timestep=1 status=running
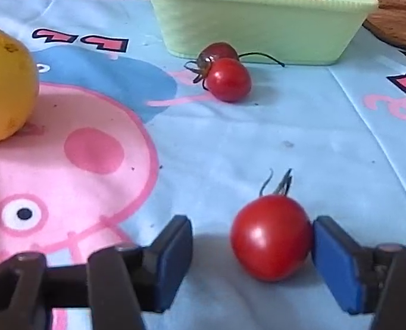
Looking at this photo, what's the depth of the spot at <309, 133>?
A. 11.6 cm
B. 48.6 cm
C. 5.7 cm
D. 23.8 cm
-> D
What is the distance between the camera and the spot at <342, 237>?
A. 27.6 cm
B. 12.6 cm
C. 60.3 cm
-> B
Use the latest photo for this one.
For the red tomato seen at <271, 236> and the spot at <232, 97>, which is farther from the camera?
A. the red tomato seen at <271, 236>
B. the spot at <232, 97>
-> B
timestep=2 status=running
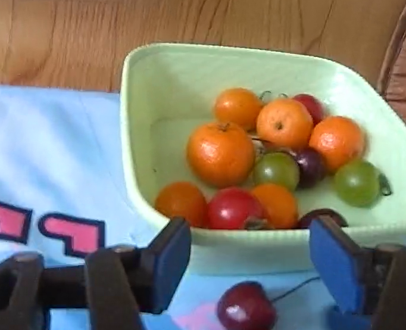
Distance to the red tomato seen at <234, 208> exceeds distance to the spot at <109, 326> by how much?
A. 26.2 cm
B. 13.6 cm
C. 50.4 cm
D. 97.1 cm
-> B
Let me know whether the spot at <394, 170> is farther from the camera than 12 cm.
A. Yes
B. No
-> A
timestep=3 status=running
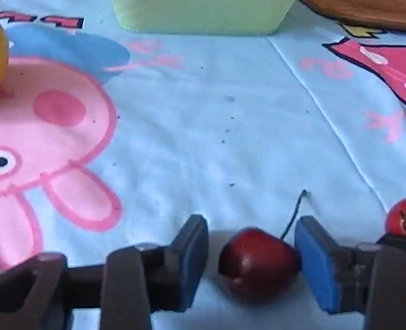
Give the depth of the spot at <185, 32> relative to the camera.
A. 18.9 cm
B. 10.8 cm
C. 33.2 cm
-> C
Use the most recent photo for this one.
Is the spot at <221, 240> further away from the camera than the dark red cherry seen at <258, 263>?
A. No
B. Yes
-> B
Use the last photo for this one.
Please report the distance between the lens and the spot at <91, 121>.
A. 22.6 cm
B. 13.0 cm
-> A
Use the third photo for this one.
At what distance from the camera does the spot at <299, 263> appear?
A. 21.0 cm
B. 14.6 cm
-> B
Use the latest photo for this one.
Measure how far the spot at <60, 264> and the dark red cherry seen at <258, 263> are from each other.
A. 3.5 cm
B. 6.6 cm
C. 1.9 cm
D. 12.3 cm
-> B
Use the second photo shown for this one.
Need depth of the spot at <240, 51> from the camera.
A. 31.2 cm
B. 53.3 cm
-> A
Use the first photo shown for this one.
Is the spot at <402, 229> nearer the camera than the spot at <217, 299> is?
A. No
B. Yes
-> A
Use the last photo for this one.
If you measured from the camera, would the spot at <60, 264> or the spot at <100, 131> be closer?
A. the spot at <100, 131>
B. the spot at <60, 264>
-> B
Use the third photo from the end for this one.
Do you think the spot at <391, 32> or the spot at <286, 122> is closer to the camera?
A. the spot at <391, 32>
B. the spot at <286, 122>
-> B
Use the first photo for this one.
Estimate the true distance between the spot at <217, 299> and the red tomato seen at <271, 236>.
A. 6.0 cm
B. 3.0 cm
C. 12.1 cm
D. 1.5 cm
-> B
